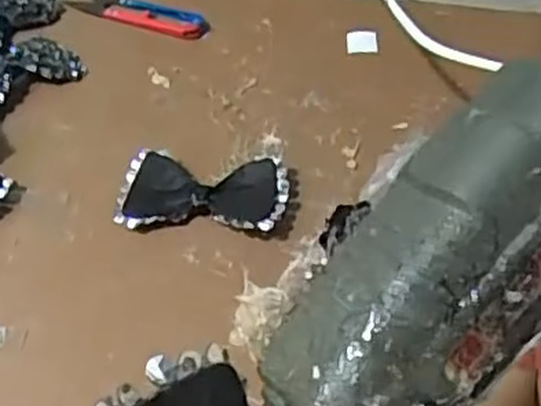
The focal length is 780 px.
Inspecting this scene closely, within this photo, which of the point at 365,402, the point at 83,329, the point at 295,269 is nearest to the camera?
the point at 365,402

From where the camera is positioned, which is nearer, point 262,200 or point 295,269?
point 295,269

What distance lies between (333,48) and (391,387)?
0.395m

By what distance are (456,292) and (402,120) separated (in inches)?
12.98

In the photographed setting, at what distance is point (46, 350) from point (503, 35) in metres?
0.392

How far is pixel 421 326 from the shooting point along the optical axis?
17.6 centimetres

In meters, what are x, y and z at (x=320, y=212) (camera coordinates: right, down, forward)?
(0.027, 0.005, 0.445)

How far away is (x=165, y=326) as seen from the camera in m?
0.402

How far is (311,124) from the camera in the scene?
1.633ft

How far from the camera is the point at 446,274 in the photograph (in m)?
0.176

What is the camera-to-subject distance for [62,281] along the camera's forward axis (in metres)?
0.417

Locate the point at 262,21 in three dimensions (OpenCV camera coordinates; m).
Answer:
(-0.007, -0.131, 0.566)

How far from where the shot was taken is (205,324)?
40.2 centimetres

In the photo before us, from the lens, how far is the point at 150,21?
0.564m

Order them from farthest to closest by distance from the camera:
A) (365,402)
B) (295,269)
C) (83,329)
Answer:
1. (83,329)
2. (295,269)
3. (365,402)

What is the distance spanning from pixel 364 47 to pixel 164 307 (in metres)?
0.243

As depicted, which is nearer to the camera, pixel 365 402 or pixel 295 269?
pixel 365 402

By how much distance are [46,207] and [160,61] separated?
141 mm

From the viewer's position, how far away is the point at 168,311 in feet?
1.339

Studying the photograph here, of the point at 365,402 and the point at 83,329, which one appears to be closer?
the point at 365,402

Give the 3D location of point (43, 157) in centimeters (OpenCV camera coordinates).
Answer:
(-14.2, -2.8, 48.0)

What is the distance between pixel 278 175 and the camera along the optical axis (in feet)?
1.465

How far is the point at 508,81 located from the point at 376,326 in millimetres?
67
